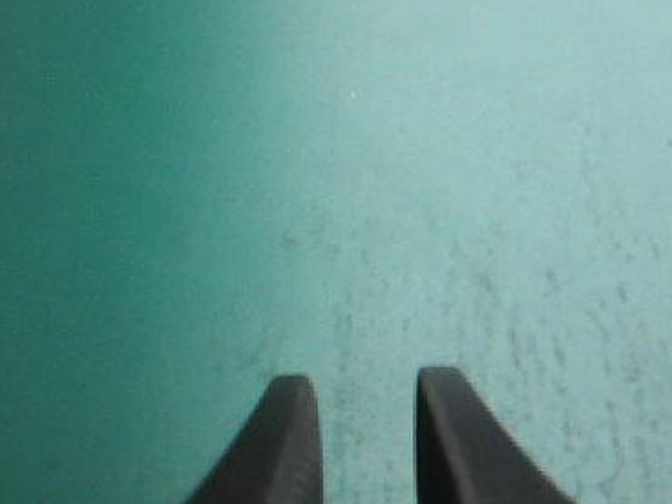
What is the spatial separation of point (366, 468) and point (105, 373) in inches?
3.70

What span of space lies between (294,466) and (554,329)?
255 millimetres

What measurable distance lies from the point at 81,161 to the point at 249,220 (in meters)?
0.071

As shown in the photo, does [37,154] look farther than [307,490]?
Yes

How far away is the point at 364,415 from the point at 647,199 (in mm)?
149

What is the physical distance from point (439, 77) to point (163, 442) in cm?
19.3

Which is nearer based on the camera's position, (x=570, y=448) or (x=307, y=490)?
(x=307, y=490)

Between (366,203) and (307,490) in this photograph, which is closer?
(307,490)

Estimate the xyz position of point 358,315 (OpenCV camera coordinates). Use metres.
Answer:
(0.008, 0.023, 0.331)

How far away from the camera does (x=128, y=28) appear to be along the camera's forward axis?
0.391 m

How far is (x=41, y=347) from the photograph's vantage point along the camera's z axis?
0.316m

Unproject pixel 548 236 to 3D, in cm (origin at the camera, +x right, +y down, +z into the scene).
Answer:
(8.4, -0.6, 35.3)

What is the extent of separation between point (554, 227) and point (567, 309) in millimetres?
36

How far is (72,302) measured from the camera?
325 millimetres

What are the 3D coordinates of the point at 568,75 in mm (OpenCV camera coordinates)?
(103, -78, 396)

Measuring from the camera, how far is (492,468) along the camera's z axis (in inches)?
3.56

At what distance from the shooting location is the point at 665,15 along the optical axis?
16.45 inches

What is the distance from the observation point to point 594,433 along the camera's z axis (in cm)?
31.5

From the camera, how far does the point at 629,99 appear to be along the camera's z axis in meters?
0.391

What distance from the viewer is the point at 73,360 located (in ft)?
1.033

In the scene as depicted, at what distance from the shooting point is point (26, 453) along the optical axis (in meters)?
0.298
